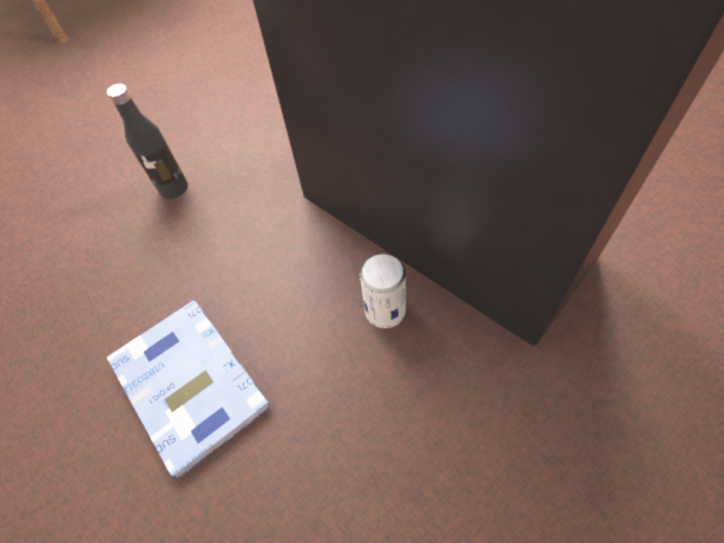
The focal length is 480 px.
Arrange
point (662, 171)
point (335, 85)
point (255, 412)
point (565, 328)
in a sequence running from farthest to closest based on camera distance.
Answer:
point (662, 171), point (565, 328), point (255, 412), point (335, 85)

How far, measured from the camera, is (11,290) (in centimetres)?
86.3

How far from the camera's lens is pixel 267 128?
105.3 cm

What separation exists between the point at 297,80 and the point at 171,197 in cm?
42.1

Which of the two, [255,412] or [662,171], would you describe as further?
[662,171]

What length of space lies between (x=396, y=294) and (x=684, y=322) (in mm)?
456

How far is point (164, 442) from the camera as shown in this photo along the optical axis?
2.224ft

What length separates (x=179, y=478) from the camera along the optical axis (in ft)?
2.193

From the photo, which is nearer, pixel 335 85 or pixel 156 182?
pixel 335 85

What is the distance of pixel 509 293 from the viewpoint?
677 millimetres

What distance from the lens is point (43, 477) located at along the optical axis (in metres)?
0.683

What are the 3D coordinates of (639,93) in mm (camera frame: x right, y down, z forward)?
(215, -138, 367)

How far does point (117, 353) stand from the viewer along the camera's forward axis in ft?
2.488

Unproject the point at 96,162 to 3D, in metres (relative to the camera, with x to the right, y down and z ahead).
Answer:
(-0.570, -0.234, 1.032)

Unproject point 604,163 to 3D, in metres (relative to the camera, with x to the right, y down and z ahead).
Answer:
(0.220, -0.098, 0.430)

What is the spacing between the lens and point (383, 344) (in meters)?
0.755

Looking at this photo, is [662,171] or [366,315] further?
[662,171]

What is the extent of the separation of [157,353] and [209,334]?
0.272ft

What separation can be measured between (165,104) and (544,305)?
958 mm

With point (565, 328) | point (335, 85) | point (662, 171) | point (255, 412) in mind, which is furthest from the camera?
point (662, 171)

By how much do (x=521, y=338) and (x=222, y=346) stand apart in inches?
18.37

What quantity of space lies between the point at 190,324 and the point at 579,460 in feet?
2.000

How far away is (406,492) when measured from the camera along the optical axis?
0.637 meters
